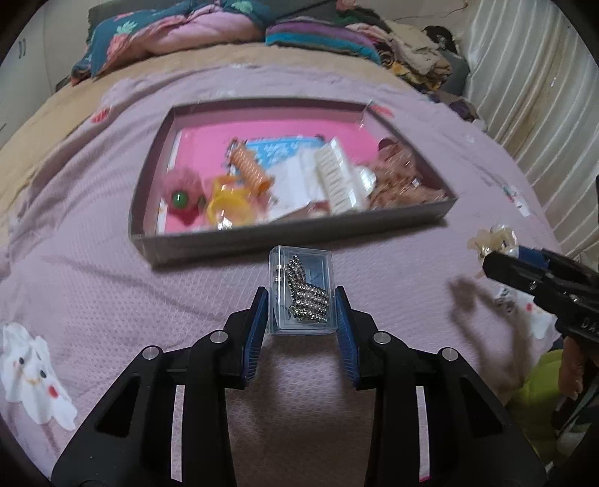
The spot at (x=123, y=143) lies at roughly 222 mm from the camera.
The spot at (x=455, y=335) sits 151 mm from the camera.
The spot at (x=477, y=210) sits 260 mm from the camera.
Comparing how far the spot at (x=437, y=323) and the spot at (x=457, y=274) are from the camera, the farther is the spot at (x=457, y=274).
Measured from the camera, the spot at (x=356, y=418) is 112 mm away.
